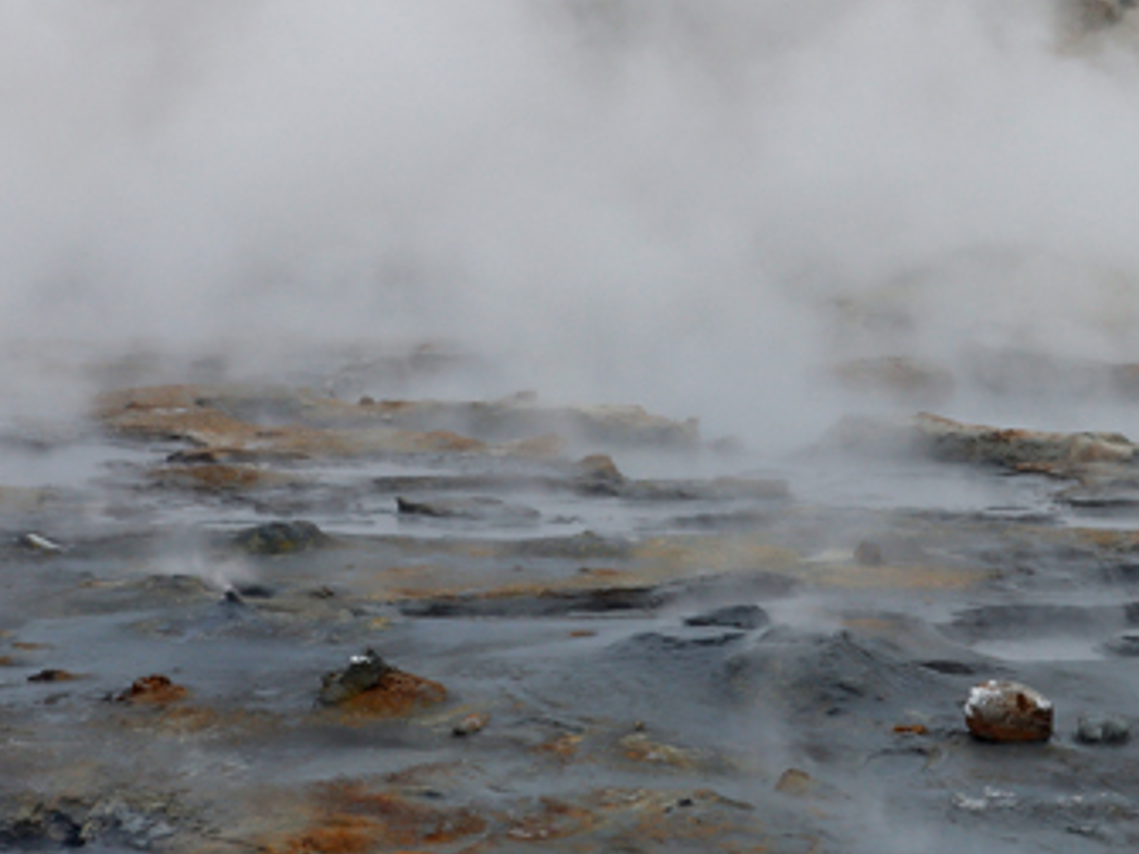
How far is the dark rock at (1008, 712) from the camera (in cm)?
644.5
